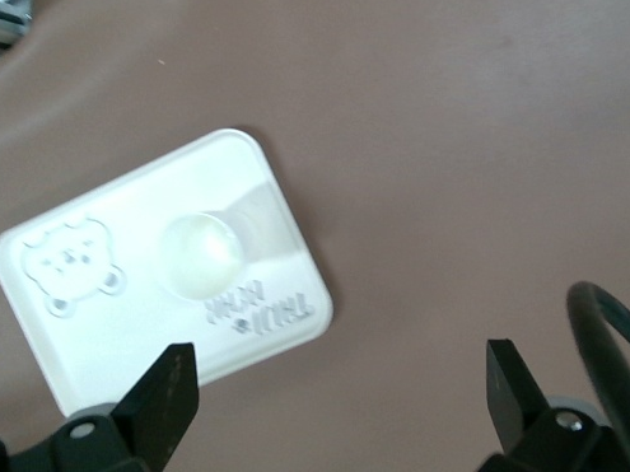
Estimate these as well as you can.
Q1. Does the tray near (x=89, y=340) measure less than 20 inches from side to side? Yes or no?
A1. yes

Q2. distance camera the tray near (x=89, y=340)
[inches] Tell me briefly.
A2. The tray near (x=89, y=340) sits 20.1 inches from the camera.

